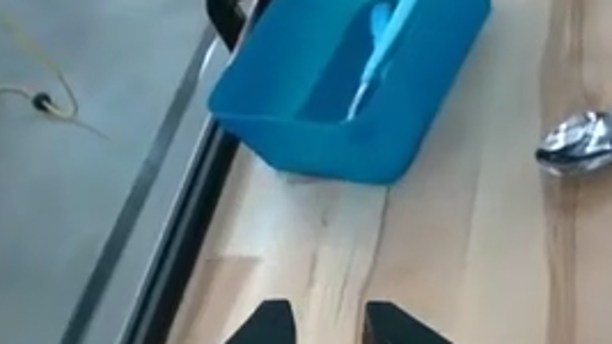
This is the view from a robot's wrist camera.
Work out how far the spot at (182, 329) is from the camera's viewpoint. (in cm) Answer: 46 cm, roughly.
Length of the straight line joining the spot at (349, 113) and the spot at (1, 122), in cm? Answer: Around 244 cm.
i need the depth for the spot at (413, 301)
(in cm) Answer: 39 cm, roughly.
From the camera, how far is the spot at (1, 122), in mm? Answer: Around 2647 mm.
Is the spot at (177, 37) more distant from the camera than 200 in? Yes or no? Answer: no
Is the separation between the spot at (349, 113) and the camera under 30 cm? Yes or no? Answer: no
